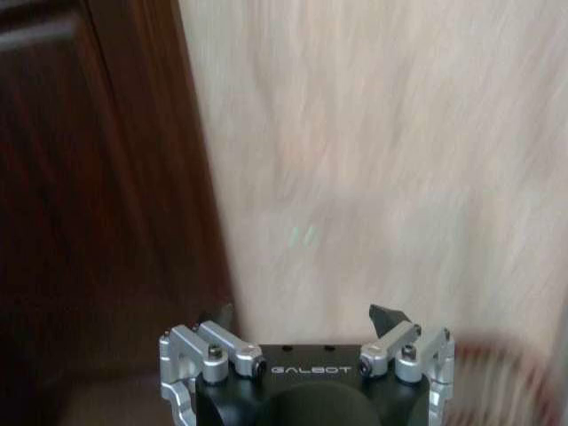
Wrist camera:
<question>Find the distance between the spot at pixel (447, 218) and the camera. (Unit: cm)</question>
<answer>35.3 centimeters.</answer>
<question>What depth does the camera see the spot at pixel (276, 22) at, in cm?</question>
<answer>29.9 centimeters.</answer>
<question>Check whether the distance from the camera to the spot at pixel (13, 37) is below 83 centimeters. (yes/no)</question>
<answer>Yes.</answer>
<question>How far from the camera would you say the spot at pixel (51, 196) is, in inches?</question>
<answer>17.0 inches.</answer>
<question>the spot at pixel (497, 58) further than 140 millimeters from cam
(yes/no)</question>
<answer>Yes.</answer>
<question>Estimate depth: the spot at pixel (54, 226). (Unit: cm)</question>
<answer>44.7 centimeters.</answer>
